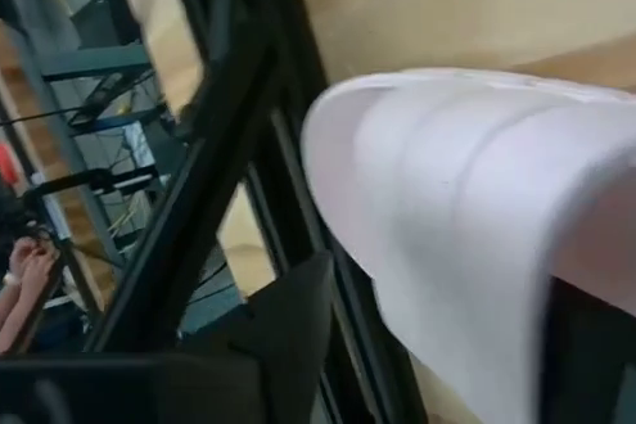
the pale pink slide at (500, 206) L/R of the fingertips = right
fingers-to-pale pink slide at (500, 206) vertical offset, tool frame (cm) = 2.7 up
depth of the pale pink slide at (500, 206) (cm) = 7.9
